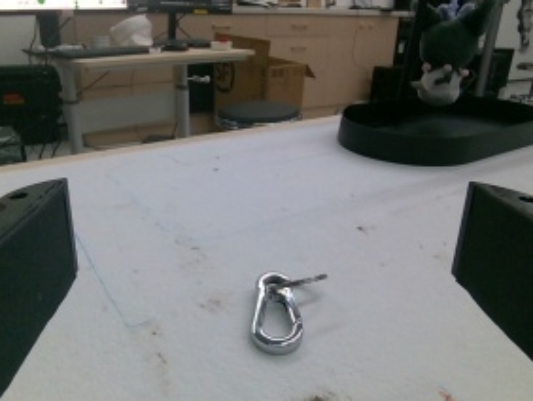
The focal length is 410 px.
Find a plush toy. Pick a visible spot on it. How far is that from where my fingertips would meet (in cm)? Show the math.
Where the fingertips would meet: at (258, 203), depth ≈ 11.4 cm
Plush toy: at (454, 29), depth ≈ 49.3 cm
Ahead = object depth - fingertip depth = 49.3 - 11.4 = 37.9 cm
Right of the fingertips ≈ 27.0 cm
Down from the fingertips ≈ -18.5 cm
Distance = sqrt(ahead^2 + right^2 + down^2) = sqrt(37.9^2 + 27.0^2 + (-18.5)^2) = 50.1 cm
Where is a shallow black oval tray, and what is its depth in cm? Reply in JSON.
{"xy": [399, 139], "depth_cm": 40.3}
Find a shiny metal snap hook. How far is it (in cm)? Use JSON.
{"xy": [275, 284], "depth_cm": 21.8}
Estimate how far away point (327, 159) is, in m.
0.424
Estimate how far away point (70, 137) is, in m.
1.875
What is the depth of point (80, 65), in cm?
143.0
